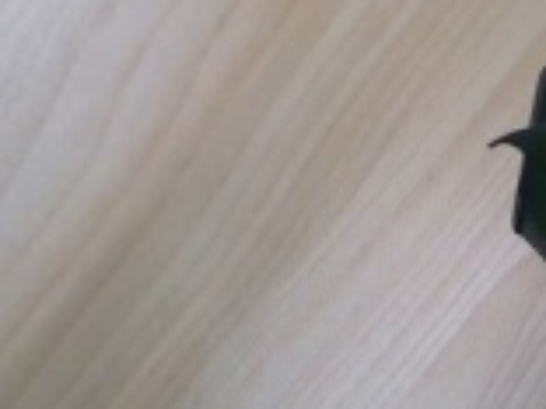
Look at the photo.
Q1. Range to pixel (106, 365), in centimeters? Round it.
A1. About 19 centimetres.

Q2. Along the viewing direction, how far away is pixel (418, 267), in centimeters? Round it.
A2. About 22 centimetres.

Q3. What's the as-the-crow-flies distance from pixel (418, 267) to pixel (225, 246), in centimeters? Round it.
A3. About 5 centimetres.

